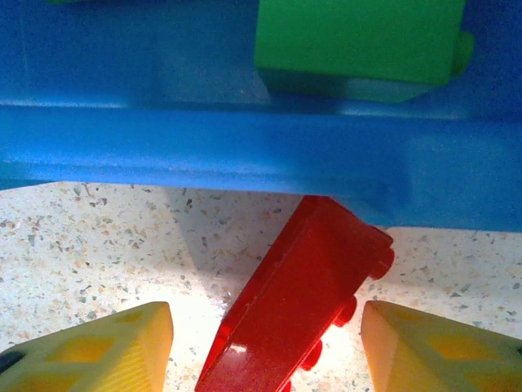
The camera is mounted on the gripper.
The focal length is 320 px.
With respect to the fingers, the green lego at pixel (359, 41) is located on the right.
